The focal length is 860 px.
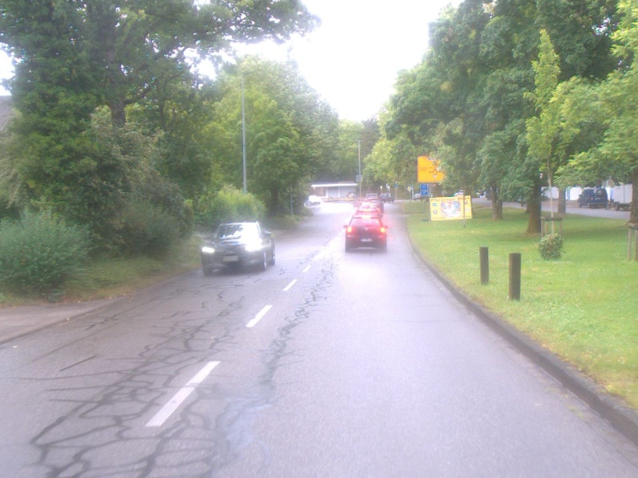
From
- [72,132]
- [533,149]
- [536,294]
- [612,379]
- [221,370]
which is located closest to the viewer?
[612,379]

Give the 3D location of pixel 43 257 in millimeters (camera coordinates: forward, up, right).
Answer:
(17969, -351, -5658)

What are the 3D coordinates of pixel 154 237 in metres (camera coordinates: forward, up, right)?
(25.80, 0.06, -4.88)

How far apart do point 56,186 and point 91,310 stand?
3533mm

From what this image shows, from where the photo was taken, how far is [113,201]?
828 inches

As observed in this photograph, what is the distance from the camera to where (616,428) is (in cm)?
632

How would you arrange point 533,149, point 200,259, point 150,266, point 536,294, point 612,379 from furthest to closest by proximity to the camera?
point 533,149, point 200,259, point 150,266, point 536,294, point 612,379

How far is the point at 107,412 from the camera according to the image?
7.12m

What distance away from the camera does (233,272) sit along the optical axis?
25.7 metres

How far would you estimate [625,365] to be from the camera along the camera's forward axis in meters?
7.65

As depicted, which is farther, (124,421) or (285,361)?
(285,361)

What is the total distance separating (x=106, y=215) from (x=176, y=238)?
10.5m

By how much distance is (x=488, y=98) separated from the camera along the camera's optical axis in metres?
37.6

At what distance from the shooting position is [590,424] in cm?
638

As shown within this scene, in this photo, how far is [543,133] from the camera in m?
31.6

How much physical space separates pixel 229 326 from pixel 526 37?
29.2 m

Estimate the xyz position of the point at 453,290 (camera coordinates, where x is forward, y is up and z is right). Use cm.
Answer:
(1782, -103, 282)

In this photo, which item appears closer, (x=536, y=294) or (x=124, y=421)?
(x=124, y=421)

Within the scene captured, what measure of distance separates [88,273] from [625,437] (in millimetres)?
14078

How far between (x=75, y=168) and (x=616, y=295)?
11.5 meters

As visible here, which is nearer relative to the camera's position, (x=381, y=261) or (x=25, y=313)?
(x=25, y=313)

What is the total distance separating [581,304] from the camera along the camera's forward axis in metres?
13.1

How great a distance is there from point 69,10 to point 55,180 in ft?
11.7
